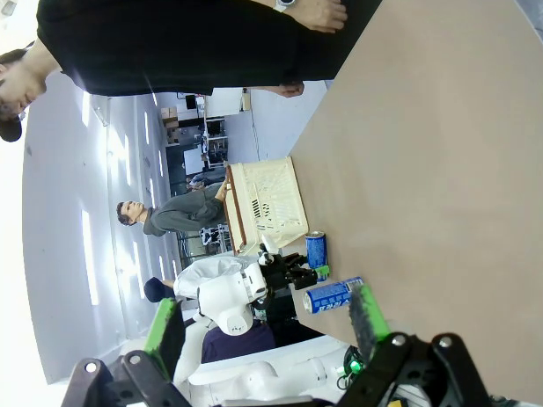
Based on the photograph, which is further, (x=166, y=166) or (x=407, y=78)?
(x=166, y=166)

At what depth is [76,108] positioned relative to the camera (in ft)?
10.59

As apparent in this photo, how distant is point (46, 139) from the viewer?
2.44 meters

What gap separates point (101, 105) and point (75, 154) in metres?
1.46

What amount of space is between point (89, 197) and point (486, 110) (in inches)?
158.58

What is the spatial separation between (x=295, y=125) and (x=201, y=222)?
4.176 feet

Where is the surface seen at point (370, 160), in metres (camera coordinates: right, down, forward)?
(0.181, -0.079, 0.553)

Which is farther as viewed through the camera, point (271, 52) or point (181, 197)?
point (181, 197)

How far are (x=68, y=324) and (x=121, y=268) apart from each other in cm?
194.3

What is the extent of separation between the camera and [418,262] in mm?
456

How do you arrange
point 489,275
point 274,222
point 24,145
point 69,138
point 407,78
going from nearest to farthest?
point 489,275 < point 407,78 < point 274,222 < point 24,145 < point 69,138

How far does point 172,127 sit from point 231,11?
4.79 meters

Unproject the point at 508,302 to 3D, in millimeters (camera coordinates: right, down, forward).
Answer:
(275, 113, 280)

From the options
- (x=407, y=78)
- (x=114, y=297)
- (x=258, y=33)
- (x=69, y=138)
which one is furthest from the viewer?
(x=114, y=297)

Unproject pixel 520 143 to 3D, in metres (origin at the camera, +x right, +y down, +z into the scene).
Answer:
(0.253, -0.063, 0.246)

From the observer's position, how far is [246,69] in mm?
647

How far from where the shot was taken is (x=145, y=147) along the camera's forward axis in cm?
492.8

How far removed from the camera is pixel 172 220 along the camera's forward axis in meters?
1.91

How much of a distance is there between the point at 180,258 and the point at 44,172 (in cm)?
325.7

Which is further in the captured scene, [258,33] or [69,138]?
[69,138]

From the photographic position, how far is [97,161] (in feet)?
12.81

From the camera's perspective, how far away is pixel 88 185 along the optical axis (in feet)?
11.40

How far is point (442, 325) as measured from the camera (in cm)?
40.4
